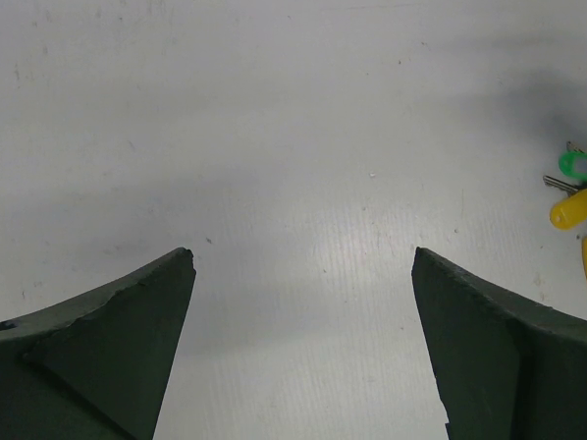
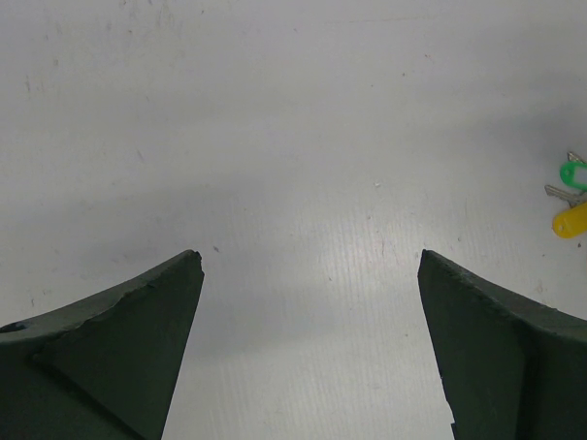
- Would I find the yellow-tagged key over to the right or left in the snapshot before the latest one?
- right
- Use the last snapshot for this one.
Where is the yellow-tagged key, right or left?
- right
